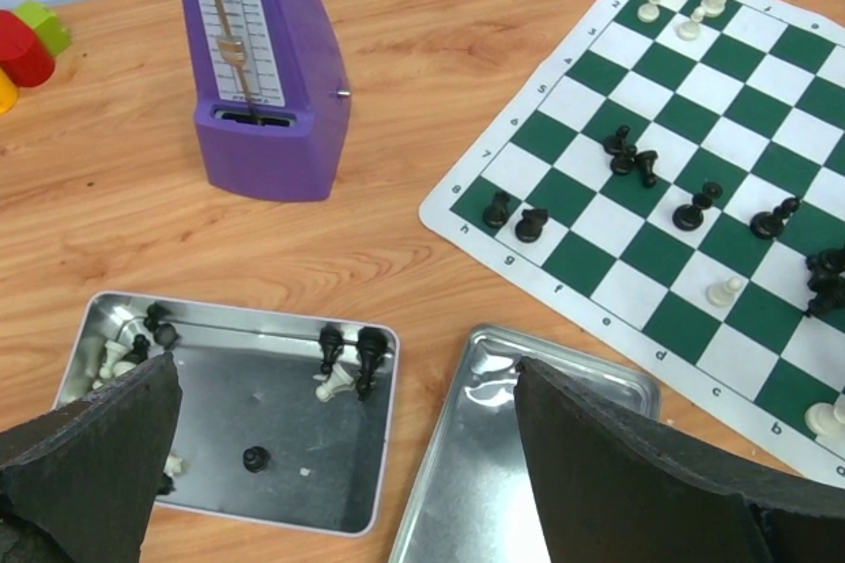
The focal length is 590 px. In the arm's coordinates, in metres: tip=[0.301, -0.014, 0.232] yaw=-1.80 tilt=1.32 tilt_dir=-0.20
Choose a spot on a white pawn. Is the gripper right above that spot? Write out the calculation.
White pawn: at (827, 416)
Spot straight below the gripper: (382, 472)
Gap right in the picture: about 0.258 m
Gap up in the picture: about 0.034 m
Picture right, in the arm's axes = (cos(yaw), sin(yaw)) = (cos(-1.80), sin(-1.80)) = (-0.227, -0.974)
Picture up, in the arm's axes = (-sin(yaw), cos(yaw)) = (0.974, -0.227)
Move = gap right * picture right + gap up * picture up = 0.258 * (-0.227, -0.974) + 0.034 * (0.974, -0.227) = (-0.025, -0.259) m
New position = tip + move = (0.301, -0.014) + (-0.025, -0.259) = (0.276, -0.273) m
Length of the move = sqrt((-0.025)^2 + (-0.259)^2) = 0.260 m
Lined up (within 0.02 m)? 0.260 >= 0.02, so no
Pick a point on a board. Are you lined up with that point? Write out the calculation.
Board: at (772, 105)
Spot straight below the gripper: (382, 472)
Gap right in the picture: about 0.289 m
Gap up in the picture: about 0.265 m
Picture right, in the arm's axes = (cos(yaw), sin(yaw)) = (cos(-1.80), sin(-1.80)) = (-0.227, -0.974)
Picture up, in the arm's axes = (-sin(yaw), cos(yaw)) = (0.974, -0.227)
Move = gap right * picture right + gap up * picture up = 0.289 * (-0.227, -0.974) + 0.265 * (0.974, -0.227) = (0.193, -0.342) m
New position = tip + move = (0.301, -0.014) + (0.193, -0.342) = (0.494, -0.356) m
Length of the move = sqrt(0.193^2 + (-0.342)^2) = 0.393 m
Lined up (within 0.02 m)? 0.393 >= 0.02, so no
